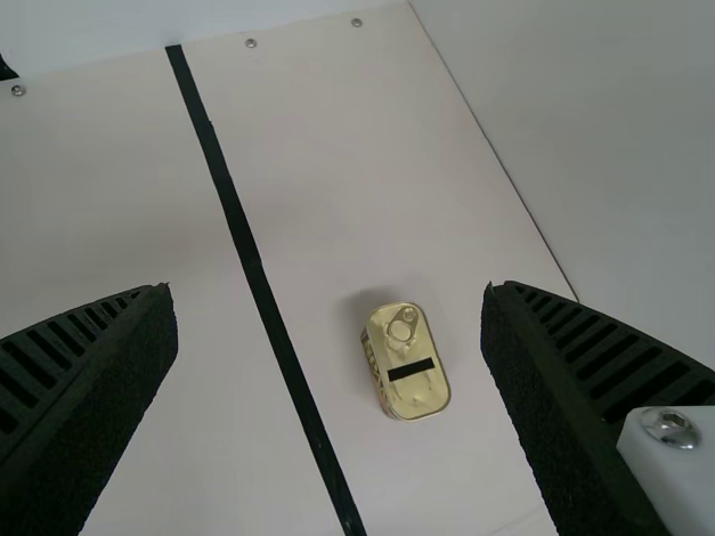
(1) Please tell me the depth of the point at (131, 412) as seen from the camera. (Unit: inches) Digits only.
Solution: 3.6
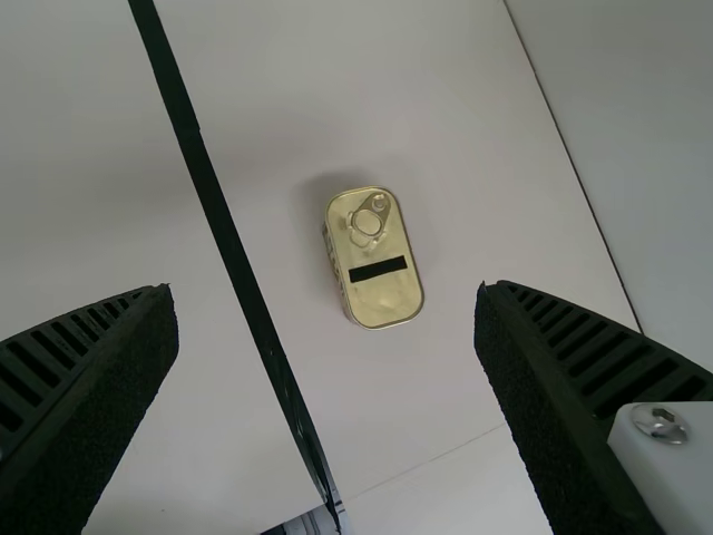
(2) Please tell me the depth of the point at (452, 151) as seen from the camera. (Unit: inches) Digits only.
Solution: 15.1
